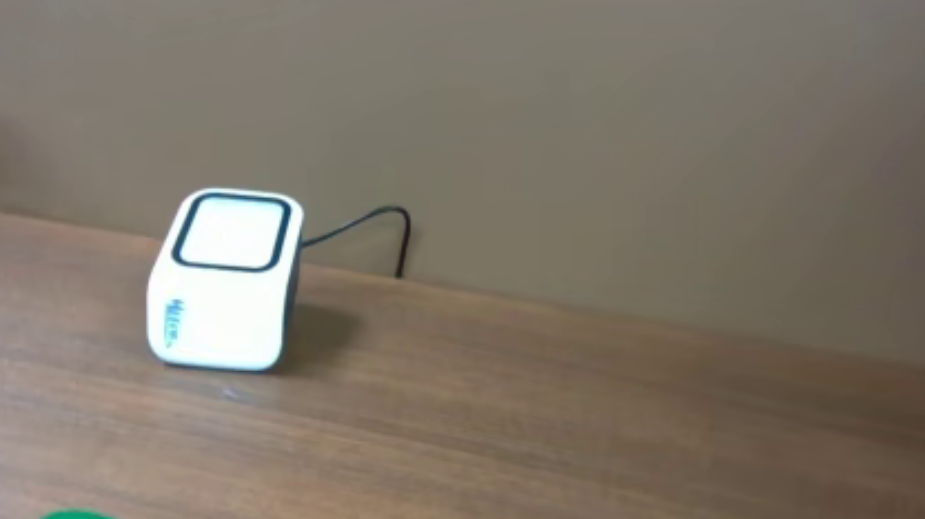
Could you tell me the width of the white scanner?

0.094 m

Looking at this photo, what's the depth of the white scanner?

0.475 m

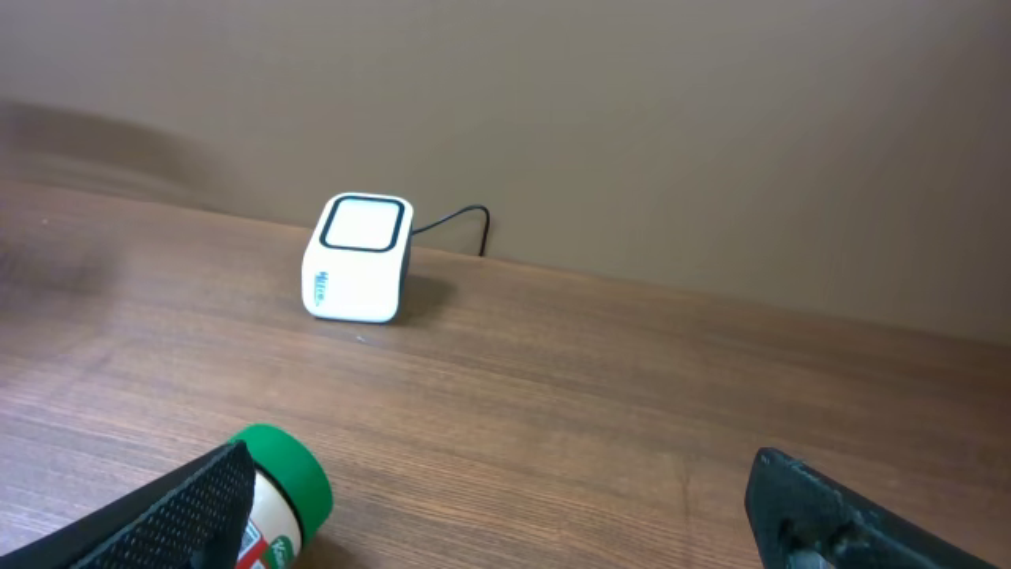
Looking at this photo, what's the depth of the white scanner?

0.465 m

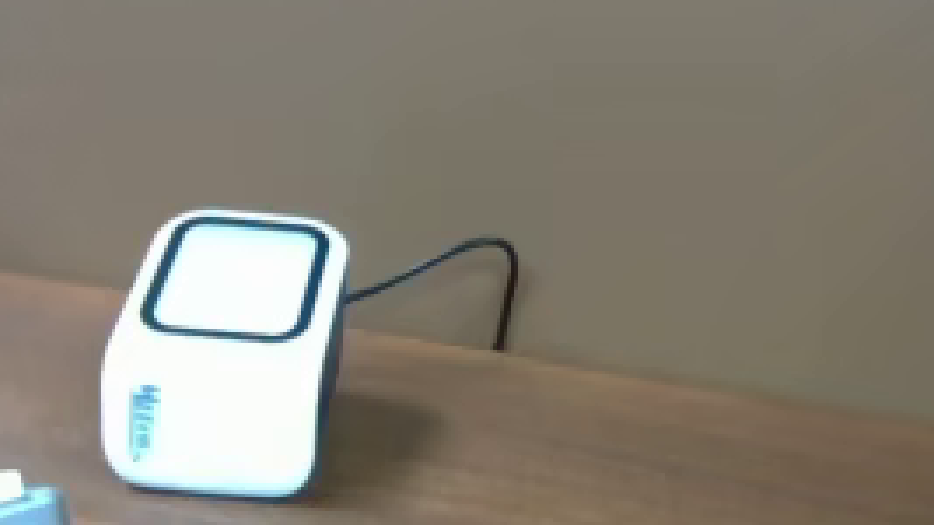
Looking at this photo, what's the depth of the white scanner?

0.465 m

